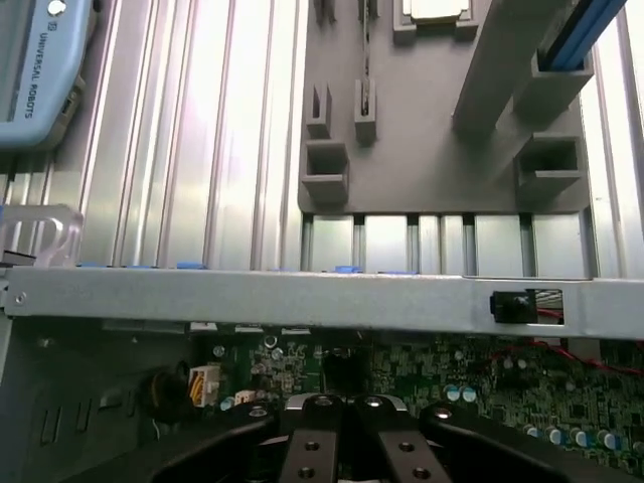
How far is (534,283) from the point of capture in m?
0.114

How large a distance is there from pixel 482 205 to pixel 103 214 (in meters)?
0.308

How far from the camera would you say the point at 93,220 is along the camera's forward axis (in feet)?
1.102

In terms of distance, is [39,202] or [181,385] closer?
[181,385]

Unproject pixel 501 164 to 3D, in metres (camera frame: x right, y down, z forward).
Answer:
(0.133, -0.060, 0.291)

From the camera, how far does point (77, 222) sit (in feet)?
0.612

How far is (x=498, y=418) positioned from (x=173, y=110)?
34.8cm

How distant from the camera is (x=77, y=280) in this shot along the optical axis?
135mm

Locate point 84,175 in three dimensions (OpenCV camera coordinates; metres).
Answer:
(-0.210, -0.063, 0.348)

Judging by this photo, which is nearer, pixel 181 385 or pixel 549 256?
pixel 181 385

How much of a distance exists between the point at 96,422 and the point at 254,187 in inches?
7.76

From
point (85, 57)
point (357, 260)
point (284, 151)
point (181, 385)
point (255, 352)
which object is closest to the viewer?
point (181, 385)

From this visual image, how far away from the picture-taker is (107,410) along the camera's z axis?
0.192 meters

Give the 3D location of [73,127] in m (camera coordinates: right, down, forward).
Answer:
(-0.228, -0.110, 0.362)

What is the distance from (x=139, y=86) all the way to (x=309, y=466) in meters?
0.381

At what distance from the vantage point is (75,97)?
1.165 feet

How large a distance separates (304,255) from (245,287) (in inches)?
7.09

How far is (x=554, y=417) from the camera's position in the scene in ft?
0.775

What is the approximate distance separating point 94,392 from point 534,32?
0.898 ft

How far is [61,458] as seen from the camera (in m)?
0.166

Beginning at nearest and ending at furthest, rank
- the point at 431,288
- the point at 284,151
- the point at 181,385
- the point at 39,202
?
the point at 431,288 → the point at 181,385 → the point at 284,151 → the point at 39,202

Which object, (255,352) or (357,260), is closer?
(255,352)

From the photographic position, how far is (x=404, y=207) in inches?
11.64
